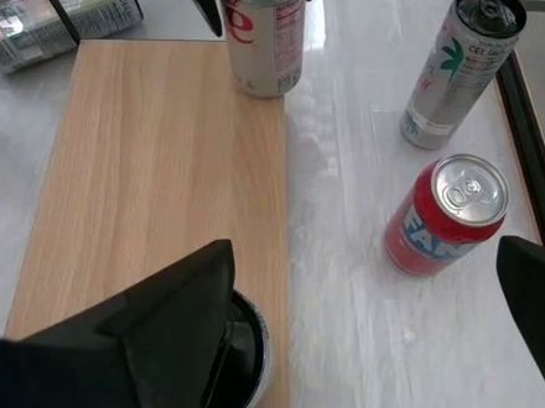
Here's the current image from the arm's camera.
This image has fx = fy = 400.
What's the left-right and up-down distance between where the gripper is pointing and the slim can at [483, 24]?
10.1 cm to the right and 7.0 cm up
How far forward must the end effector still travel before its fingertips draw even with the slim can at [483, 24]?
22.2 cm
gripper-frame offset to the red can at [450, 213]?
6.8 cm to the right, 4.8 cm down and 14.6 cm forward
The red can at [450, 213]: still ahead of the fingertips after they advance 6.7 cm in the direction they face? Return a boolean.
true
